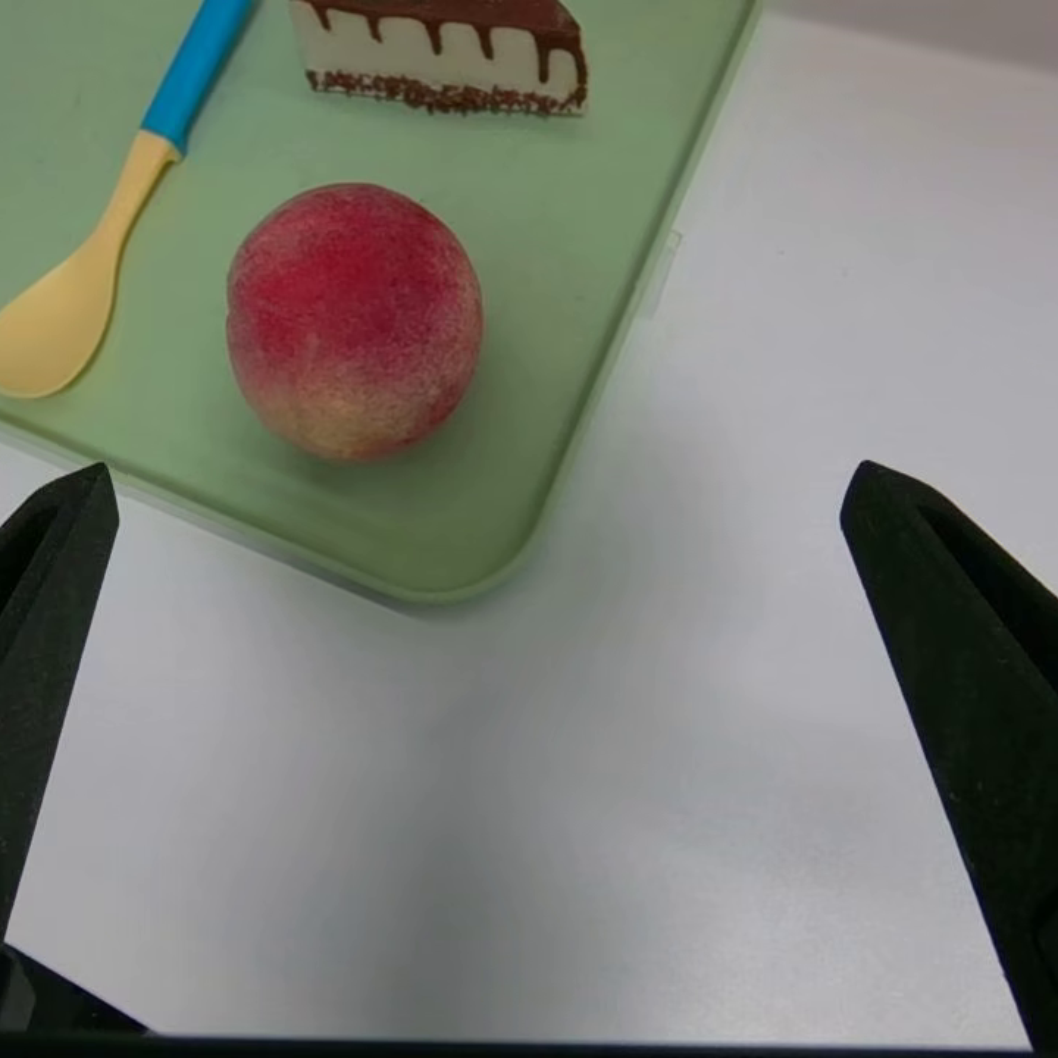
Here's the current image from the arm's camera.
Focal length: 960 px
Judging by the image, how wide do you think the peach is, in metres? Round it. 0.07 metres
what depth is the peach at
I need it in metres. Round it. 0.24 metres
